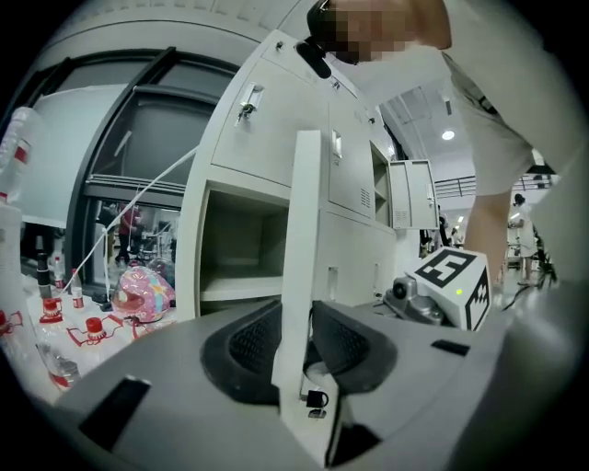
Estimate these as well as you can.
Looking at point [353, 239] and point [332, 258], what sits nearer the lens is point [332, 258].
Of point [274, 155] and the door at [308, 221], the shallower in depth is the door at [308, 221].
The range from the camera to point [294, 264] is 107 mm.
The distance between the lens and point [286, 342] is 103 mm.
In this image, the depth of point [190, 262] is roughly 186 mm.
